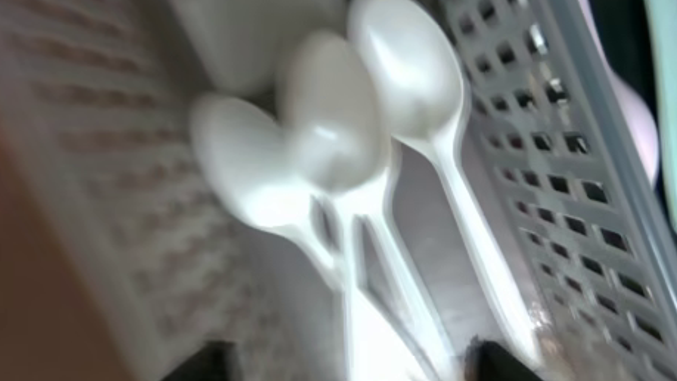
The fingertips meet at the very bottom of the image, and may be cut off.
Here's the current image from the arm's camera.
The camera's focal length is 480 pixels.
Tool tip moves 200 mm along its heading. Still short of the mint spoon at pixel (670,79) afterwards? No
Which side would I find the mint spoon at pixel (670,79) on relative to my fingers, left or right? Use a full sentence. Relative to the end effector, the mint spoon at pixel (670,79) falls on the right.
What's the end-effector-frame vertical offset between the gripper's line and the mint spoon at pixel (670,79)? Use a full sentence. To line the gripper up with the mint spoon at pixel (670,79) in its own frame, it must move 32 mm up.
